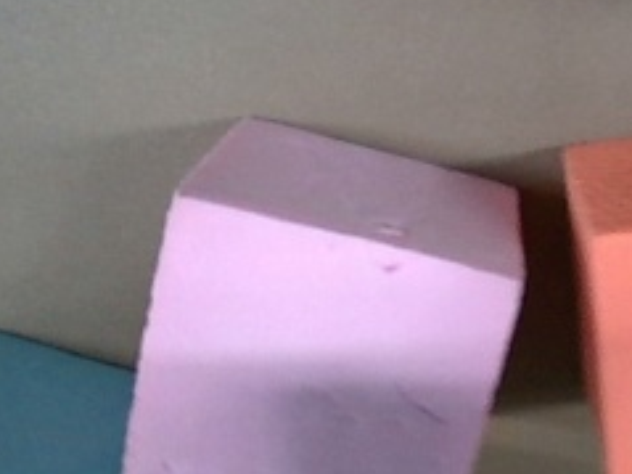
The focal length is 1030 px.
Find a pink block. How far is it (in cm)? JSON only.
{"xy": [337, 292], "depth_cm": 18.2}
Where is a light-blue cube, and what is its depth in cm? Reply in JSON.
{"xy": [6, 432], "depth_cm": 21.7}
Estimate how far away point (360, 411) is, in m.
0.19
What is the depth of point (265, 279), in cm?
18.2
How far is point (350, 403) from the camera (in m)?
0.19
